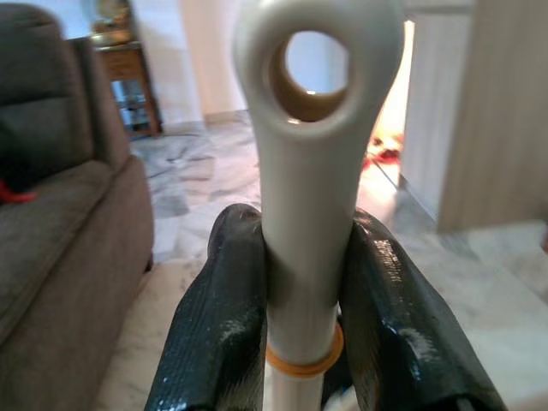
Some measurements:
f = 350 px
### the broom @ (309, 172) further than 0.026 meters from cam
yes

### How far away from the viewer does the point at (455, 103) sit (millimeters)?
It's roughly 1104 millimeters from the lens.

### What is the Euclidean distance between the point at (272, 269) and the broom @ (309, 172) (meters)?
About 0.028 meters apart.

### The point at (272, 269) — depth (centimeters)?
That's 8.2 centimeters.

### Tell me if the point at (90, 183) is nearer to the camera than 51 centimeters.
no

